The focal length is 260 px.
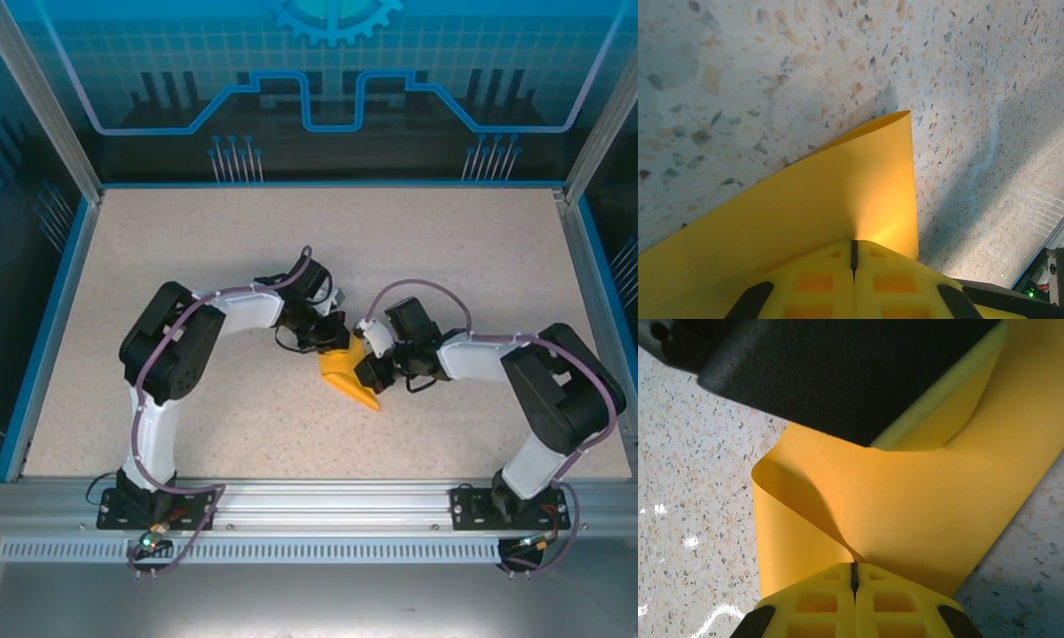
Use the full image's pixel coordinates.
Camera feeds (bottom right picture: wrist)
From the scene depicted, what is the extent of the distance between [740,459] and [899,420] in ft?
0.33

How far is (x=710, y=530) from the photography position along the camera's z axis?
135mm

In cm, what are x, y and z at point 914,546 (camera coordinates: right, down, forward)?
(2.1, 2.2, 8.9)

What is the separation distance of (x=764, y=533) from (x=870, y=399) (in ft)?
0.26

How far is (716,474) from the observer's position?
0.14 m

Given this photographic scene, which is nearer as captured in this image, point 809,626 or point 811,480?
point 809,626

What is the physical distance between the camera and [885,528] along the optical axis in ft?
0.31

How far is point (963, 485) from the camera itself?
0.275 feet

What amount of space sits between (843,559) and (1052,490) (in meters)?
0.07

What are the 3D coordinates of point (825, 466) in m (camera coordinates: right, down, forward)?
(-0.011, -0.006, 0.106)

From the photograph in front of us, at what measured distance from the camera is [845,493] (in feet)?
0.33

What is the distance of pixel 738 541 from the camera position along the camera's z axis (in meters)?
0.13

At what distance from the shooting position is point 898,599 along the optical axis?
70 millimetres

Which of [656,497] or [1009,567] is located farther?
[656,497]

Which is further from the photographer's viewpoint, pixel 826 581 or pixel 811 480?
pixel 811 480

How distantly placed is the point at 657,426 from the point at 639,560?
0.280ft

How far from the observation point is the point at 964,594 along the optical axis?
0.08 metres
